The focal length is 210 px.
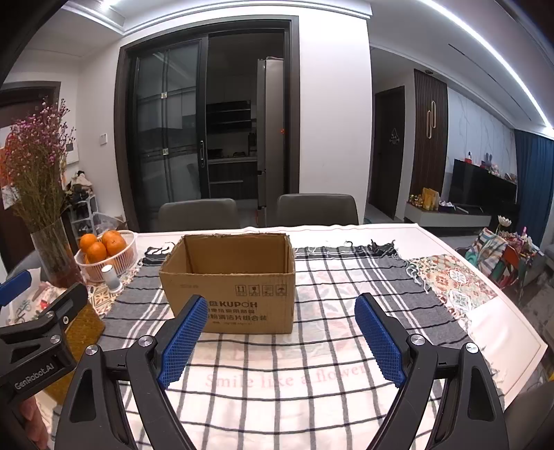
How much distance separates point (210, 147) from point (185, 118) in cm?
215.5

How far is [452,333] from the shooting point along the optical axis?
327mm

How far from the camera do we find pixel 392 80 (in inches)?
90.23

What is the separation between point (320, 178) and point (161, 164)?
132.7 cm

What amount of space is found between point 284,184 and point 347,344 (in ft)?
5.125

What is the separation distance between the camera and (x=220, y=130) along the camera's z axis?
10.639ft

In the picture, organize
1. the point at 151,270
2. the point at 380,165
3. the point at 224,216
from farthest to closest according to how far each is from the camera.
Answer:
the point at 380,165, the point at 224,216, the point at 151,270

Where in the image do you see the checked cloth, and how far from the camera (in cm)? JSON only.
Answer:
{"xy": [329, 346], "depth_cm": 35.5}

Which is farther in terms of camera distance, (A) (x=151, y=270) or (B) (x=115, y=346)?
(A) (x=151, y=270)

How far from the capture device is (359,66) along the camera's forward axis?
1.200 m

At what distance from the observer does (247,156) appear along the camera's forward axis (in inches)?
135.06

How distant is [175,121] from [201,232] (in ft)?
3.924

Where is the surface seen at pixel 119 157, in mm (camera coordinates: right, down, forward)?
(-1375, -692, 1344)

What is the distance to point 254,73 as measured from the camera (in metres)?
2.747

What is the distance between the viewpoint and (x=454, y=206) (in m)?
2.395

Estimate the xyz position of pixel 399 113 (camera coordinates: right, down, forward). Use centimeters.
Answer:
(176.5, -185.1, 240.4)

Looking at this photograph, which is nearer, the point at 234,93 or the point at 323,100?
the point at 323,100

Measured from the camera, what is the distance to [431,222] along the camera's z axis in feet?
7.353
